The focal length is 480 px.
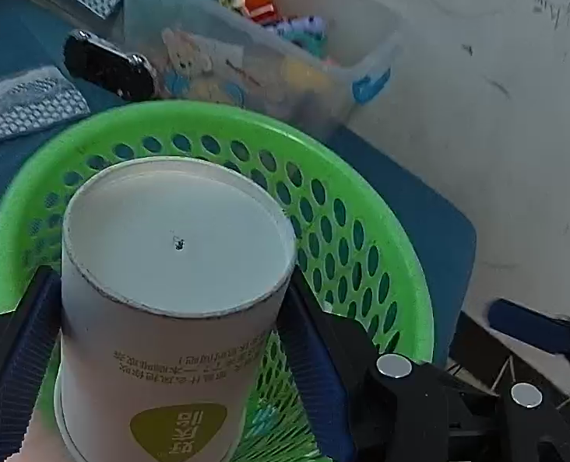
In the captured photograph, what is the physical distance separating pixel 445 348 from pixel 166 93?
24.79 inches

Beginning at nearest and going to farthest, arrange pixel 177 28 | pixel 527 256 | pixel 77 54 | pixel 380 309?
pixel 380 309, pixel 177 28, pixel 77 54, pixel 527 256

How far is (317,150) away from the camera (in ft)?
1.188

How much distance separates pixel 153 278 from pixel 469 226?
894mm

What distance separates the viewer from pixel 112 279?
0.094 m

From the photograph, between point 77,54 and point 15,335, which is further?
point 77,54

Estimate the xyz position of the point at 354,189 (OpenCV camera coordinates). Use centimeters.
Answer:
(5.2, -3.0, 35.5)

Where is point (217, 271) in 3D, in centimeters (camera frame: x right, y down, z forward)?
(-1.4, 0.9, 10.2)

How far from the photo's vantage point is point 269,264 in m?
0.107

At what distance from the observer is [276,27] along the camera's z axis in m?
0.781

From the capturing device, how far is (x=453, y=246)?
2.796ft

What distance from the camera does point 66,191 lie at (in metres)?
0.287

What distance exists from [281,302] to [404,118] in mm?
847

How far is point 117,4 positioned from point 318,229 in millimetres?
638

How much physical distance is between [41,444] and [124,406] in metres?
0.117

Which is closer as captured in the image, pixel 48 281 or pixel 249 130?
pixel 48 281

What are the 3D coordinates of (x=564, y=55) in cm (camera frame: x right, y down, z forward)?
(49.3, -26.0, 67.4)

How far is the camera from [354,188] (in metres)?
0.355

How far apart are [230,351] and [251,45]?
1.945ft

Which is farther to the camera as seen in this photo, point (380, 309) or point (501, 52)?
point (501, 52)

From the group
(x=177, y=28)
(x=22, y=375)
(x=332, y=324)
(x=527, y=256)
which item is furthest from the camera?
(x=527, y=256)

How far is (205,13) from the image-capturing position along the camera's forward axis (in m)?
0.623

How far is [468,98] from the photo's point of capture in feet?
2.647
